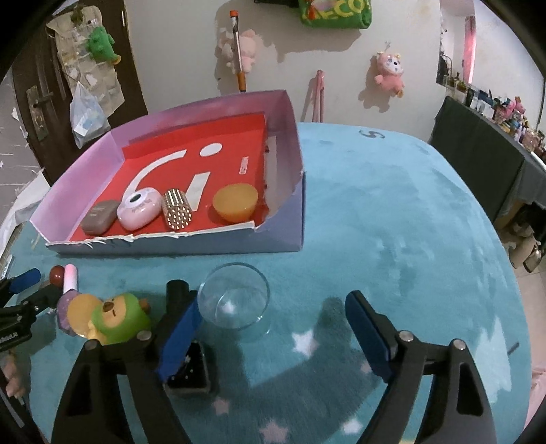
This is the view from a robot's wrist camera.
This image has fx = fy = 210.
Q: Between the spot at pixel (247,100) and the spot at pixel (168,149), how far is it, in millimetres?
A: 145 mm.
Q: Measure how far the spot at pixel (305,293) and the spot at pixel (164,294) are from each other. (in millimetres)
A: 102 mm.
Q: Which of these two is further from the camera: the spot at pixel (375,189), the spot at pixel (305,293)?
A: The spot at pixel (375,189).
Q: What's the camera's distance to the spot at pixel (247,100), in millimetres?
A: 247 mm.
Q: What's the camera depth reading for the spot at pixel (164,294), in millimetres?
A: 137 mm.
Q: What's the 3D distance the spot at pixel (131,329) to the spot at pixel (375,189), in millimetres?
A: 238 mm.
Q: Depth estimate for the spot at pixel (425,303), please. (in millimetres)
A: 115 mm.
